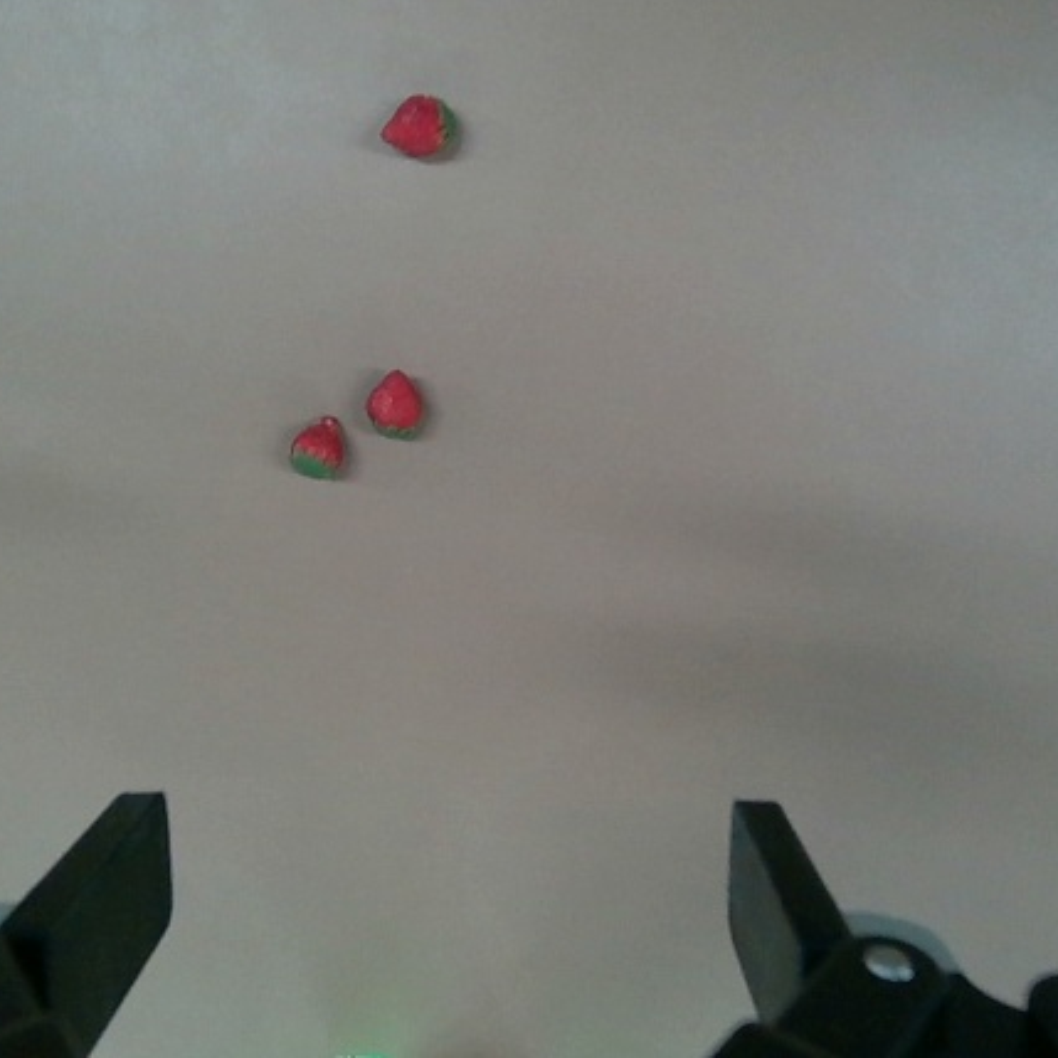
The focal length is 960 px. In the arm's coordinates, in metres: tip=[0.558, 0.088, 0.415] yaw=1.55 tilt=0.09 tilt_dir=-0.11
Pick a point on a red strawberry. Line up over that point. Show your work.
Red strawberry: at (425, 127)
Going straight down, the gripper lands at: (501, 427)
Error right in the picture ≈ -0.038 m
Error up in the picture ≈ 0.167 m
Picture right, in the arm's axes = (cos(yaw), sin(yaw)) = (cos(1.55), sin(1.55)) = (0.021, 1.000)
Picture up, in the arm's axes = (-sin(yaw), cos(yaw)) = (-1.000, 0.021)
Move = error right · picture right + error up · picture up = -0.038 · (0.021, 1.000) + 0.167 · (-1.000, 0.021) = (-0.168, -0.034) m
Target = tip + move = (0.558, 0.088) + (-0.168, -0.034) = (0.390, 0.054) m
Distance to move = √((-0.168)² + (-0.034)²) = 0.171 m
Lined up to begin with (within 0.02 m)? 0.171 ≥ 0.02, so no
